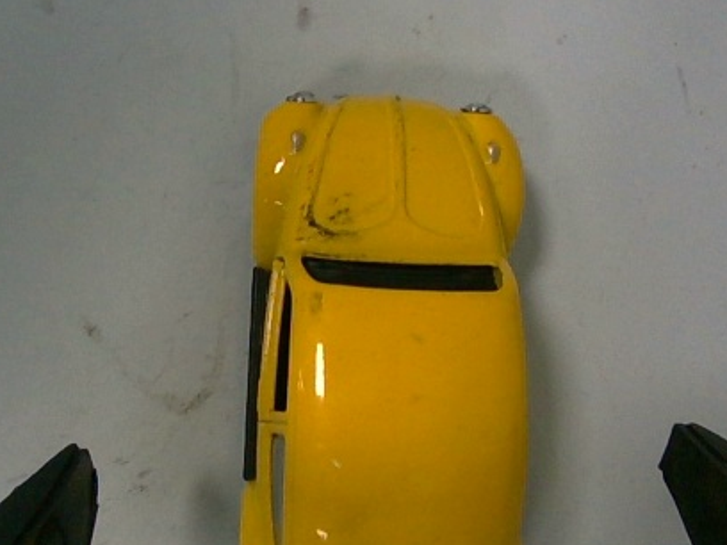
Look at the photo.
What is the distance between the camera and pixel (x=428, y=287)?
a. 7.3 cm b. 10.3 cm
b
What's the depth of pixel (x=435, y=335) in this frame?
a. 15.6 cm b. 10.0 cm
b
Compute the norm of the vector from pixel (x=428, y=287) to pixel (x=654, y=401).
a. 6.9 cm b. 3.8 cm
a
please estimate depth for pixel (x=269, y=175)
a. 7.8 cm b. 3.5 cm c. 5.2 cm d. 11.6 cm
d
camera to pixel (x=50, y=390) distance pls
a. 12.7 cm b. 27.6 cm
a
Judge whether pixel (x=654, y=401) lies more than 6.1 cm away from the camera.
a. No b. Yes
b
